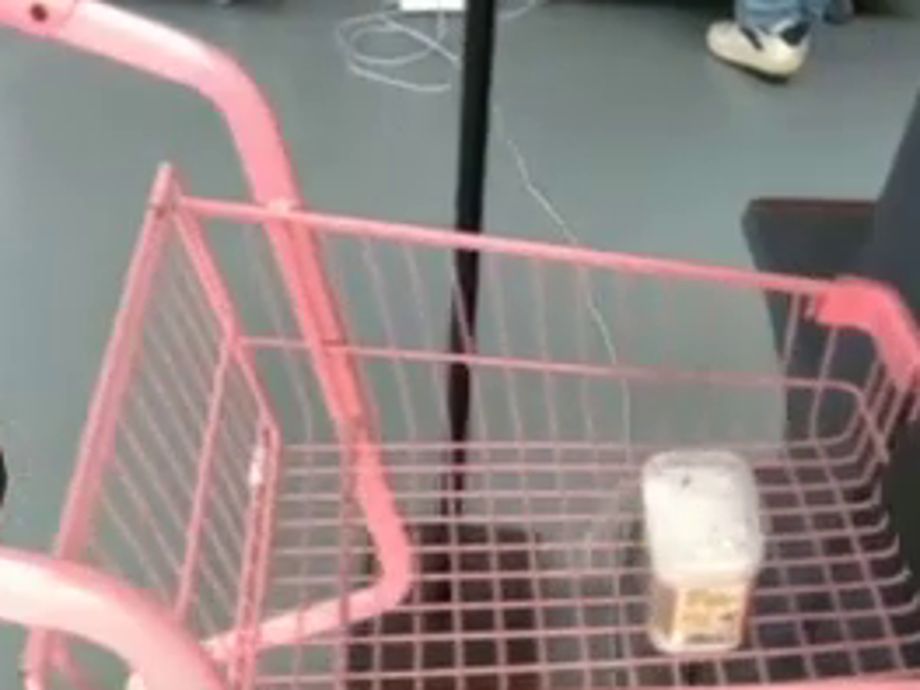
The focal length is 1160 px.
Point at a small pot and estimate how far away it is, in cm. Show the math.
Position in the image: (697, 548)
Edge pixels: (698, 449), (709, 655)
Apparent size = sqrt((709 - 698)^2 + (655 - 449)^2) = 206 px
True size ≈ 11.9 cm
Distance from the camera = focal length * true size / apparent size = 1160 * 11.9 / 206 = 67.0 cm
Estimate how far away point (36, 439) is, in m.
1.66
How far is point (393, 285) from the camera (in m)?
1.89
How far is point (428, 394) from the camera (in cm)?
173.3
